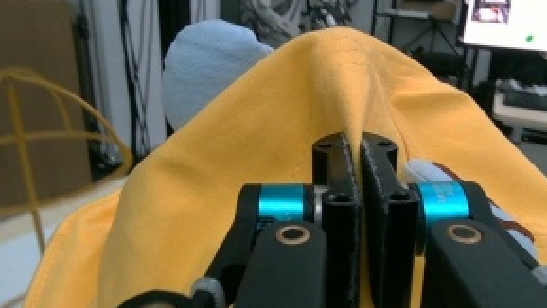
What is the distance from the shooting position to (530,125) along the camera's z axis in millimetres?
1169

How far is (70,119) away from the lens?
6.478 feet

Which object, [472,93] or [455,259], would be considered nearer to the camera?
[455,259]

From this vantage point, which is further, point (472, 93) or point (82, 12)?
point (472, 93)

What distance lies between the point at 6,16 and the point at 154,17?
0.630 metres

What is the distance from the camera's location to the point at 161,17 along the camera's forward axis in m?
1.378

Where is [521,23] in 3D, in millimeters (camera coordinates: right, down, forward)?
(911, -480, 1424)

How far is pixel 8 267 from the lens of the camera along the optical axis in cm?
51.3

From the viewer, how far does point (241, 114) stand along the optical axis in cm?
16.6

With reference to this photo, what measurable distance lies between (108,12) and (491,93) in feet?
7.353

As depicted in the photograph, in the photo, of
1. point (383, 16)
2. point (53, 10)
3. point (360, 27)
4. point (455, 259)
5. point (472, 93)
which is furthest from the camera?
point (360, 27)

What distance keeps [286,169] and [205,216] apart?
0.124 feet

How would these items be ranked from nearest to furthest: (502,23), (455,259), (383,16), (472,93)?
(455,259)
(502,23)
(472,93)
(383,16)

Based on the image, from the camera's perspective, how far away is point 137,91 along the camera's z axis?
129.0cm

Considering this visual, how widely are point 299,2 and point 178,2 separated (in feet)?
6.150

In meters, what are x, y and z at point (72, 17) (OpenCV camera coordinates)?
(-0.886, -0.607, 1.890)

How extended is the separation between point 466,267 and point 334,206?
0.027 meters

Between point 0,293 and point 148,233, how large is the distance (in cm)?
41.1

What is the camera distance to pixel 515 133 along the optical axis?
5.148 ft

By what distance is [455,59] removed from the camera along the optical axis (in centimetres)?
284.0

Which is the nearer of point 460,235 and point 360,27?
point 460,235

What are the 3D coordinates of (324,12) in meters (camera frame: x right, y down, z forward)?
(0.386, -1.063, 3.036)

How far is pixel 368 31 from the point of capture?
334.6 cm
